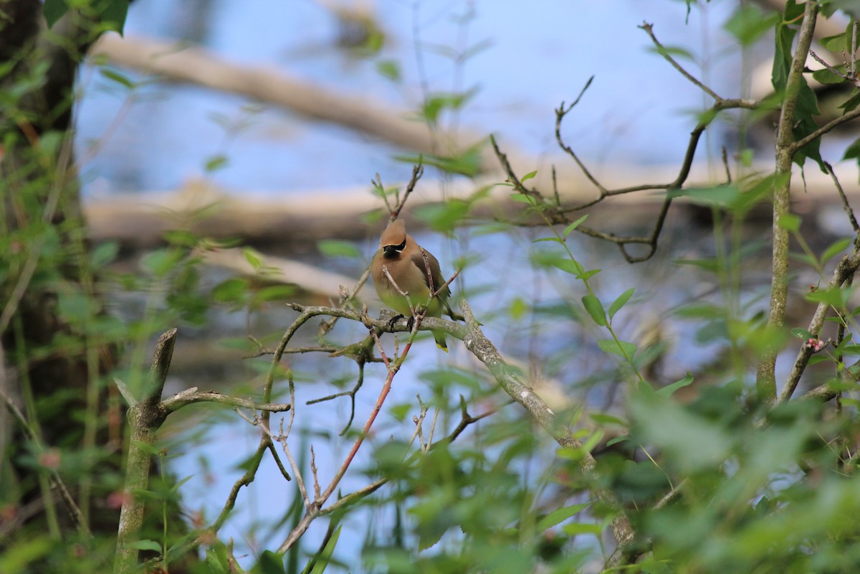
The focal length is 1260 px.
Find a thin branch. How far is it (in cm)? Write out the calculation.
Position in the image: (216, 398)
Edge pixels: (163, 400), (289, 405)
Span in the image = √((289 − 163)² + (405 − 400)²) = 126 px
Actual span ≈ 14.1 cm
Depth = focal length × actual span / span in the image = 1260 × 14.1 / 126 = 141.0 cm
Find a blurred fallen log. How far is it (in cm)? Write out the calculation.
Position in the image: (282, 92)
Edge pixels: (99, 40), (491, 158)
Span in the image = √((491 − 99)² + (158 − 40)²) = 409 px
Actual span ≈ 157.5 cm
Depth = focal length × actual span / span in the image = 1260 × 157.5 / 409 = 485.2 cm
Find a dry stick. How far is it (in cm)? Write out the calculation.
Position in the image: (503, 379)
Edge pixels: (292, 305), (632, 529)
Span in the image = √((632 − 292)² + (529 − 305)²) = 407 px
Actual span ≈ 46.9 cm
Depth = focal length × actual span / span in the image = 1260 × 46.9 / 407 = 145.2 cm
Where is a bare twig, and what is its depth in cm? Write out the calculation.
Position in the image: (675, 63)
Edge pixels: (640, 25), (717, 100)
Span in the image = √((717 − 640)² + (100 − 25)²) = 107 px
Actual span ≈ 13.1 cm
Depth = focal length × actual span / span in the image = 1260 × 13.1 / 107 = 154.3 cm
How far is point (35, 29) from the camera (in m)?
2.792
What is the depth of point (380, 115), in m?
4.812
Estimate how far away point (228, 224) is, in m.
4.484
